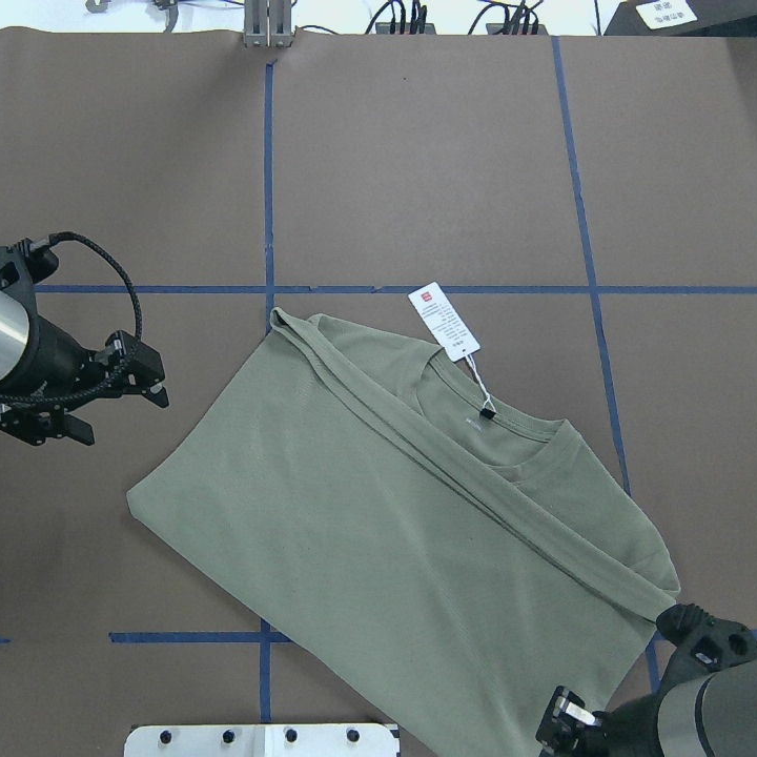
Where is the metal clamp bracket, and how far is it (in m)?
(170, 7), 1.187 m
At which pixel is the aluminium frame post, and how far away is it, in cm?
(266, 23), 99.1 cm
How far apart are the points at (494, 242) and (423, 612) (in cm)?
46.2
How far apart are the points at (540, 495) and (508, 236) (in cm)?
33.1
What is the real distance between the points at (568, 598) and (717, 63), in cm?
78.3
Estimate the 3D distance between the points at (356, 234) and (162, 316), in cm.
26.6
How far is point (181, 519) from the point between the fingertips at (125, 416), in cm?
13.5
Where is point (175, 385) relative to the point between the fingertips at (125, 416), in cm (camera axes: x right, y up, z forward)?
2.6, 2.9, 14.3
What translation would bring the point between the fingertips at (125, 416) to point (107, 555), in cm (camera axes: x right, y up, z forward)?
-3.6, -15.3, 7.7
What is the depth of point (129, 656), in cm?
75.1
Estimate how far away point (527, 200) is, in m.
0.946
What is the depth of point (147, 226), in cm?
93.0
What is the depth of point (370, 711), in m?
0.732
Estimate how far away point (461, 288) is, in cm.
89.8
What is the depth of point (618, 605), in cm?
75.5
